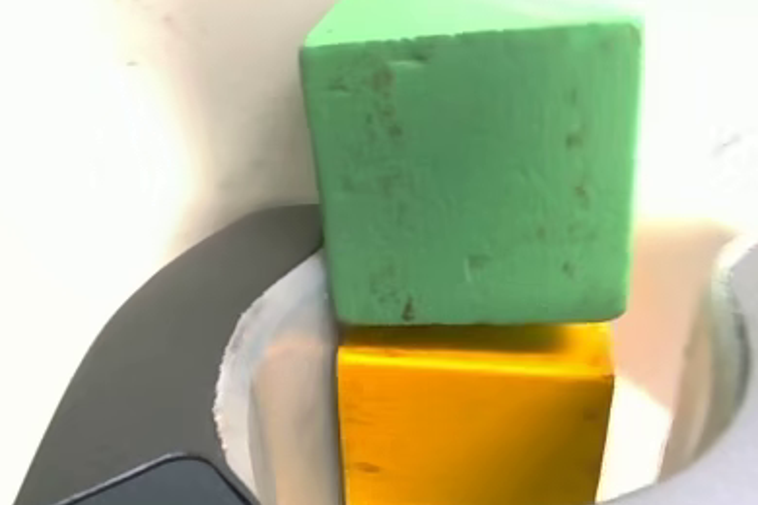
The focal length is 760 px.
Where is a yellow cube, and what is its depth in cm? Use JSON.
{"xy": [477, 418], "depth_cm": 10.4}
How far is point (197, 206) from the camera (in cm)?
15.0
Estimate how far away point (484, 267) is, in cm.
9.2
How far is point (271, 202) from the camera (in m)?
0.15
